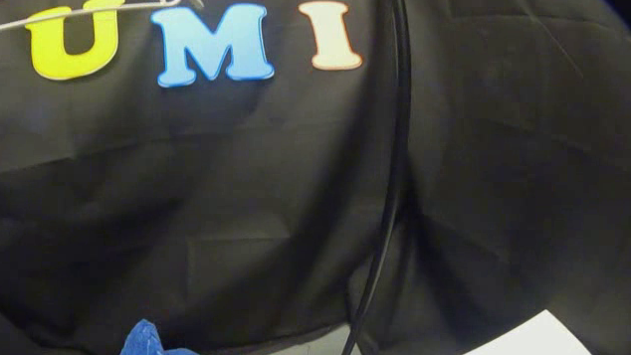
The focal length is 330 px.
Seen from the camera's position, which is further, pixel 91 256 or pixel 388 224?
pixel 91 256

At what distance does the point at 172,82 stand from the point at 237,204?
0.47 meters

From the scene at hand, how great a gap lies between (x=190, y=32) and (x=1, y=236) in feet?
3.06

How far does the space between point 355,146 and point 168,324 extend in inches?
37.17

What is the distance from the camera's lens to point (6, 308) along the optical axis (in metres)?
0.64

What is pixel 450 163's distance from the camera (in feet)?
3.11

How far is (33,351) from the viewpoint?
667 mm

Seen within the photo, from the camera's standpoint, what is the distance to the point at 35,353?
670 millimetres

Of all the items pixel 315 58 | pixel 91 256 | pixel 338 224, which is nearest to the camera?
pixel 91 256

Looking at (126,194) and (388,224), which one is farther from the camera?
(126,194)

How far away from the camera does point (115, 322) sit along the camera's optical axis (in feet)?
2.66

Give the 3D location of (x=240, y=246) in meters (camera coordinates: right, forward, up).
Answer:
(-0.234, 0.969, -0.245)

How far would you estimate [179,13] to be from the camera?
2.644 feet

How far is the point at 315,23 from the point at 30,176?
104.2 cm

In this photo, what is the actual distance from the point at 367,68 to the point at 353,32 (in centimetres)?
15.0

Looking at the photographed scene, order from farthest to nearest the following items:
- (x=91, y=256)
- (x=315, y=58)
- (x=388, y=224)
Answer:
(x=315, y=58) → (x=91, y=256) → (x=388, y=224)

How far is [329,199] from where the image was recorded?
1104 mm

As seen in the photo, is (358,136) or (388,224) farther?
(358,136)

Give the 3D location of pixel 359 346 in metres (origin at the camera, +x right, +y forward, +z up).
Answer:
(0.234, 1.177, -0.777)

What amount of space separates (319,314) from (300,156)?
2.401 feet

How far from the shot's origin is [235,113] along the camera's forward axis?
952mm

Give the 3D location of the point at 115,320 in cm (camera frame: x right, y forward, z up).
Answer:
(-64.5, 81.2, -53.6)

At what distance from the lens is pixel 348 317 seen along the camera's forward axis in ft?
4.22
